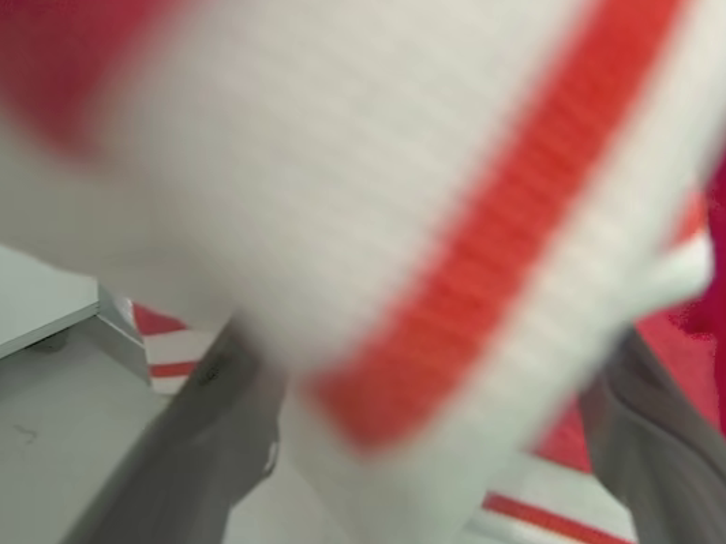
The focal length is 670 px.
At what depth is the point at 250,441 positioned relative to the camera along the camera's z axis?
0.088 meters

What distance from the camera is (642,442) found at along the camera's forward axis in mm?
75

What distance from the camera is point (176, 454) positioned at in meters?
0.078

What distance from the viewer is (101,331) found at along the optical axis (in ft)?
2.888

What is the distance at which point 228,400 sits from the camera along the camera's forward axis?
0.282 ft

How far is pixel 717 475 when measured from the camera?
0.226 ft

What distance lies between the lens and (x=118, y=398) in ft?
2.615

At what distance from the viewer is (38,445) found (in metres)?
0.722

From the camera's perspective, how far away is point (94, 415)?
0.769 m
